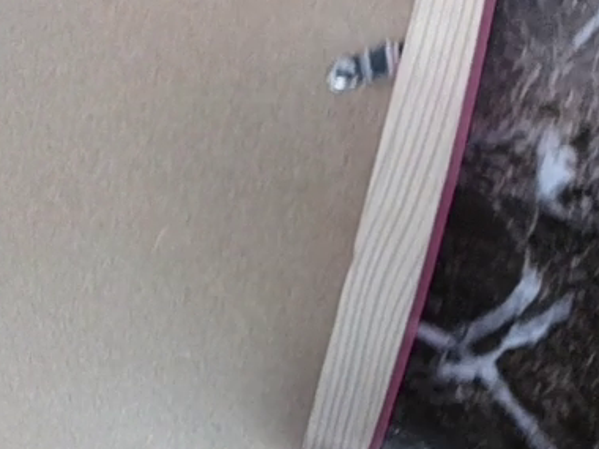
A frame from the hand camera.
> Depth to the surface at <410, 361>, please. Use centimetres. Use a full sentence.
From the viewpoint of this photo, the surface at <410, 361> is 12.1 centimetres away.
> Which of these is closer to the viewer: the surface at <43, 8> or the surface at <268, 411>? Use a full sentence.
Looking at the surface at <43, 8> and the surface at <268, 411>, what sits nearer the lens is the surface at <268, 411>.
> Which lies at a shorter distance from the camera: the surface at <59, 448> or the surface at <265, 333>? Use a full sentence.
Between the surface at <59, 448> and the surface at <265, 333>, the one that comes first in depth is the surface at <265, 333>.
